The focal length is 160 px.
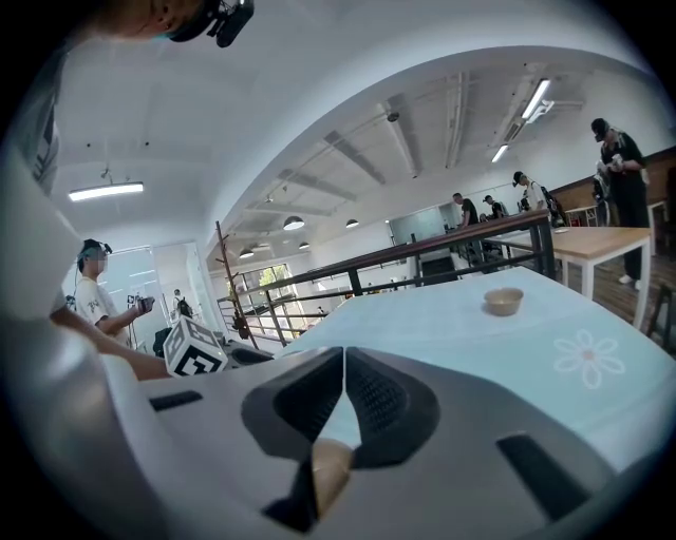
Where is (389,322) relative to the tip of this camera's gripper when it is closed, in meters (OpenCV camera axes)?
(0.179, 0.144, 0.454)

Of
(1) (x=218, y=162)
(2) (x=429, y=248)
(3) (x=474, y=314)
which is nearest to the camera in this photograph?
(3) (x=474, y=314)

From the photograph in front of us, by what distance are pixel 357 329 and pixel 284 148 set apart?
1507 millimetres

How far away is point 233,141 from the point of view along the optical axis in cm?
173.4

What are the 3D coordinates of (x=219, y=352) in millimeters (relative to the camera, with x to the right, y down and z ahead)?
(-178, 122, 183)

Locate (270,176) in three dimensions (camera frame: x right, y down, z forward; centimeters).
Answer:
(-75.5, -97.5, 148.2)

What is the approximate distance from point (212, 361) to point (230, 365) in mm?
51

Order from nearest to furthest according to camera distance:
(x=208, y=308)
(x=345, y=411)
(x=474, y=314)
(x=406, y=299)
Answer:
(x=345, y=411) < (x=474, y=314) < (x=406, y=299) < (x=208, y=308)

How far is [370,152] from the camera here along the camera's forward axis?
3.838 m

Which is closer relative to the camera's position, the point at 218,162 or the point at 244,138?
the point at 244,138

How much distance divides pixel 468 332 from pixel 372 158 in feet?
16.874

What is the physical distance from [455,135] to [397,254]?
14.798 feet

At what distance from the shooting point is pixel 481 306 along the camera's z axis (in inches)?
16.74

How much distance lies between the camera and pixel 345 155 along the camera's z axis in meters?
3.535

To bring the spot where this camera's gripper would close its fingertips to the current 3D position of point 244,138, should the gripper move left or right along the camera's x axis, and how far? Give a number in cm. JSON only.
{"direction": "left", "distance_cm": 127.9}

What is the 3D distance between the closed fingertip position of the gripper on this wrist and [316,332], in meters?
0.586

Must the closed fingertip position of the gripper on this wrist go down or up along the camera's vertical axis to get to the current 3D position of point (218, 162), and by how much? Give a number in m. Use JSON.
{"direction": "up", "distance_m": 1.909}

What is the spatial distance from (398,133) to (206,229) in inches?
184.50

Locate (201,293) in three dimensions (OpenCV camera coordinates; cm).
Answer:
(-301.6, 53.8, 276.5)

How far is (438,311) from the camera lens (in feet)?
1.664

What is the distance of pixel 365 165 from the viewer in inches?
172.45

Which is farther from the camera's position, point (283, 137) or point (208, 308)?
point (208, 308)

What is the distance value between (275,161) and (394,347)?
1690 millimetres

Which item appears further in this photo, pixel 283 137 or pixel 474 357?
pixel 283 137

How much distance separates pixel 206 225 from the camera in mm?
2682

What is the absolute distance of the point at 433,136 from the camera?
10.527 feet

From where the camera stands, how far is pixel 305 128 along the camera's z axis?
1.017m
